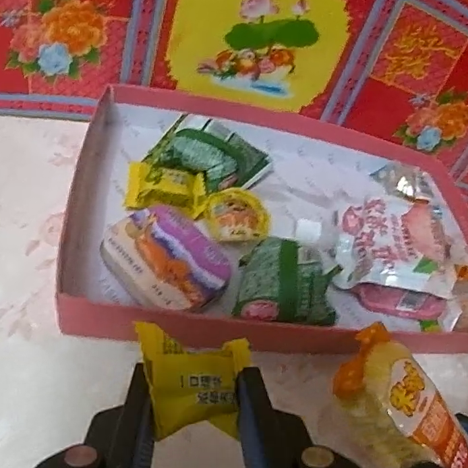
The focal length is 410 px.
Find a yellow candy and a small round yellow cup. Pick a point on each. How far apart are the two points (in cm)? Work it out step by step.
Yellow candy: at (163, 182), depth ≈ 22.4 cm
Small round yellow cup: at (237, 214), depth ≈ 22.2 cm
Gap in the image plane ≈ 4.4 cm
Depth gap = 22.4 − 22.2 = 0.2 cm
Distance = √(gap in the image plane² + depth gap²) = √(4.4² + 0.2²) = 4.4 cm
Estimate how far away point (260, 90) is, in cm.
26.9
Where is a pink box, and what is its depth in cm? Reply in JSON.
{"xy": [278, 337], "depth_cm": 18.2}
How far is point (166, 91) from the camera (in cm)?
26.3
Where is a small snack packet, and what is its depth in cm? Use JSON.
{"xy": [193, 391], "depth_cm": 10.8}
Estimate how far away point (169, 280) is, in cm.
18.9
